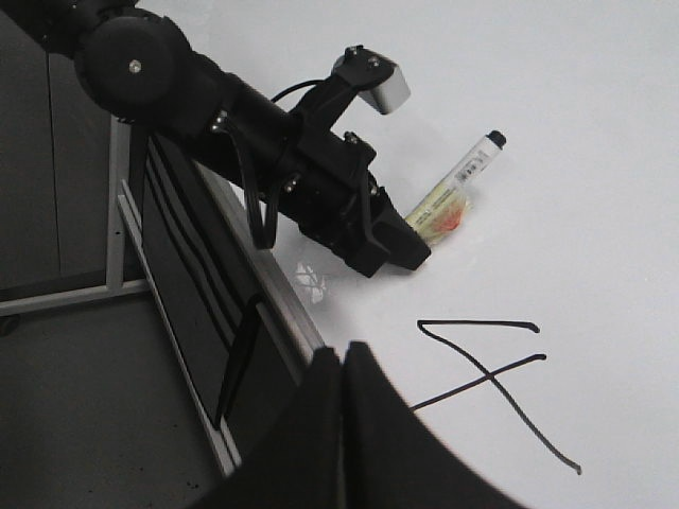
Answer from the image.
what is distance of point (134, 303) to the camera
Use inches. The distance from the camera to point (134, 303) is 52.7 in.
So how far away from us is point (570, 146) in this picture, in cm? The camera sees point (570, 146) at a depth of 39.2 cm.
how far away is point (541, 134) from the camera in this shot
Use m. Point (541, 134) has a depth from the camera of 0.405 m.
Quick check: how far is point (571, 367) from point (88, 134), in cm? Between point (571, 367) and point (88, 134), the distance is 95.2 cm.
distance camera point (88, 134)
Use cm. Relative to the camera, point (88, 134) sits at a depth of 98.8 cm.
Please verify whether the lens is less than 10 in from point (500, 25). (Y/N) N
